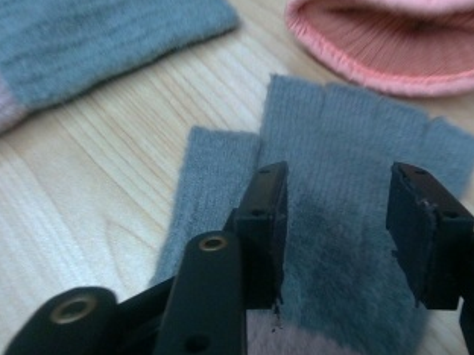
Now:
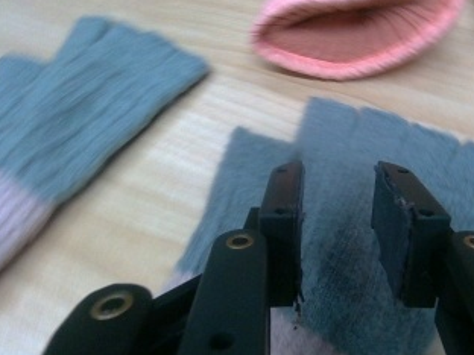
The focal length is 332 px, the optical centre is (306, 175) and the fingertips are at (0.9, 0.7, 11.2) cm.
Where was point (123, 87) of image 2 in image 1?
[144, 11]
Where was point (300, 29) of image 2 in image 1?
[342, 18]
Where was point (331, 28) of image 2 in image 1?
[377, 29]
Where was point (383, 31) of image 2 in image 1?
[431, 53]
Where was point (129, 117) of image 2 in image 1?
[136, 46]
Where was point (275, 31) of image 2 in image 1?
[315, 9]
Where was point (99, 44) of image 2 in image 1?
out of view
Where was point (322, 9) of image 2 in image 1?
[370, 4]
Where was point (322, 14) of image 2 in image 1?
[369, 9]
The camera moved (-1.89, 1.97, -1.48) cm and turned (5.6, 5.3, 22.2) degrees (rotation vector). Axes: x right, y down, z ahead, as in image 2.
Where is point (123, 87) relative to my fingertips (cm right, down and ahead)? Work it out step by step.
Same point in image 1: (144, 11)
Lens distortion: small
Without the rotation = (144, 11) rotated by (-5.6, -5.3, -22.2) degrees = (65, 120)
Disparity in x = 65 - 123 = -58 px
Pixels from centre = 65 - 306 = -241 px
Depth = (focal length * move right - pixels from centre * move ahead) / disparity = (332 * (-1.89) - (-241) * (-1.48)) / (-58) = (-627.48 - 356.68) / (-58) = -984.16 / (-58) = 17.0 cm
Right of the camera = (x - centre x) * depth / focal length = (123 - 306) * 17.0 / 332 = -9.4 cm
Down from the camera = (y - centre y) * depth / focal length = (87 - 175) * 17.0 / 332 = -4.5 cm
Offset = (right, down, depth) - fingertips = (-9.4, -4.5, 17.0) - (0.9, 0.7, 11.2) = (-10.3, -5.2, 5.8) cm
Would closing now pinch that exact spot? no
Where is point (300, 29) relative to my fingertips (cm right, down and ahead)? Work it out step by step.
Same point in image 1: (342, 18)
Lens distortion: small
Without the rotation = (342, 18) rotated by (-5.6, -5.3, -22.2) degrees = (258, 59)
Disparity in x = 258 - 300 = -42 px
Pixels from centre = 258 - 306 = -48 px
Depth = (focal length * move right - pixels from centre * move ahead) / disparity = (332 * (-1.89) - (-48) * (-1.48)) / (-42) = (-627.48 - 71.04) / (-42) = -698.52 / (-42) = 16.6 cm
Right of the camera = (x - centre x) * depth / focal length = (300 - 306) * 16.6 / 332 = -0.3 cm
Down from the camera = (y - centre y) * depth / focal length = (29 - 175) * 16.6 / 332 = -7.3 cm
Offset = (right, down, depth) - fingertips = (-0.3, -7.3, 16.6) - (0.9, 0.7, 11.2) = (-1.2, -8.0, 5.4) cm
Would closing now pinch that exact spot? no
